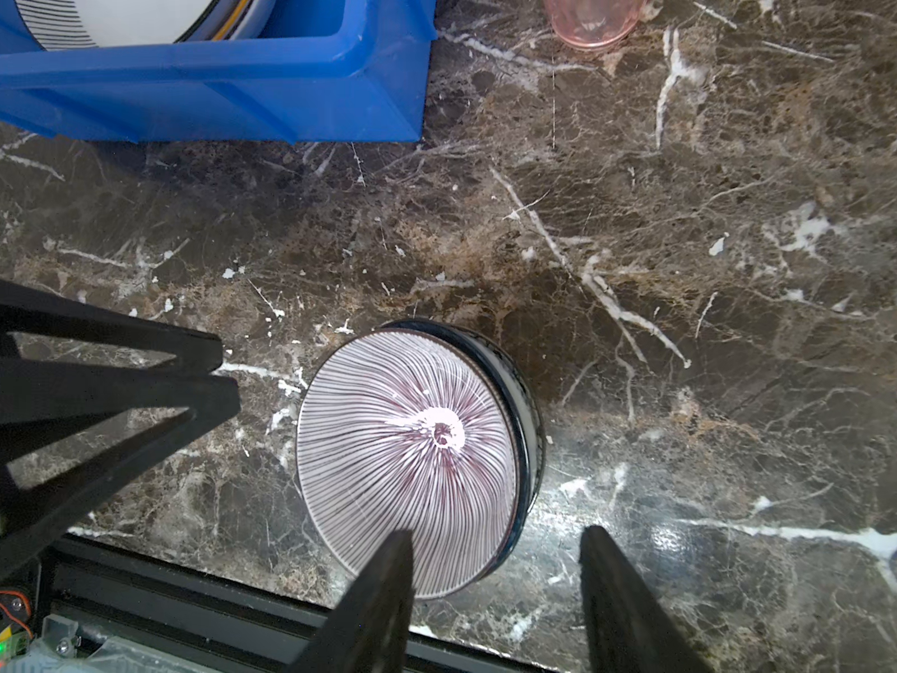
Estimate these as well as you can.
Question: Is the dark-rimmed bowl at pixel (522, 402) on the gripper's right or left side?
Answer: Right

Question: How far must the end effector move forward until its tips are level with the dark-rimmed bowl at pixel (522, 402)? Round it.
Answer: 7 centimeters

